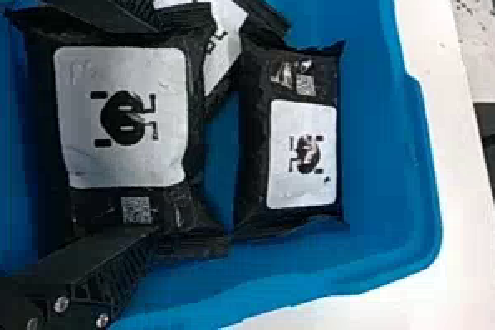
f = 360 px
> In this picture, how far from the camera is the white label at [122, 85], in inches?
6.5 inches
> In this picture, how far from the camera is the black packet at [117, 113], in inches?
6.5 inches
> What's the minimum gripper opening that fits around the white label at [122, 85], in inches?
2.3 inches
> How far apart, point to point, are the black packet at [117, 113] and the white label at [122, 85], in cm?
1.3 centimeters
